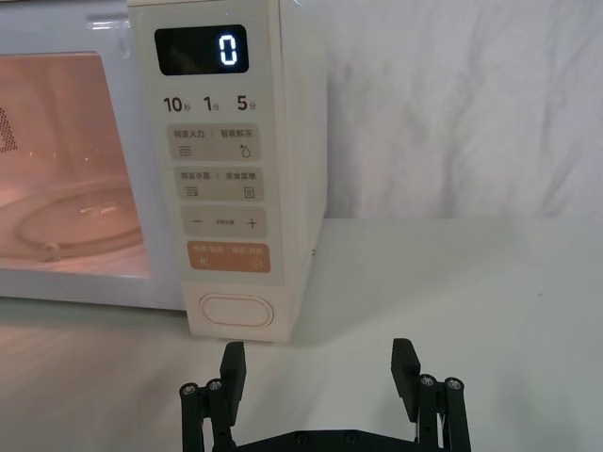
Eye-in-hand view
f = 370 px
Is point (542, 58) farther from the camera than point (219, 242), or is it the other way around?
Point (542, 58).

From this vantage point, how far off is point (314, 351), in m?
Around 0.295 metres.

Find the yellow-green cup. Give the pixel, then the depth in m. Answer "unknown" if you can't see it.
unknown

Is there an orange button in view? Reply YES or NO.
YES.

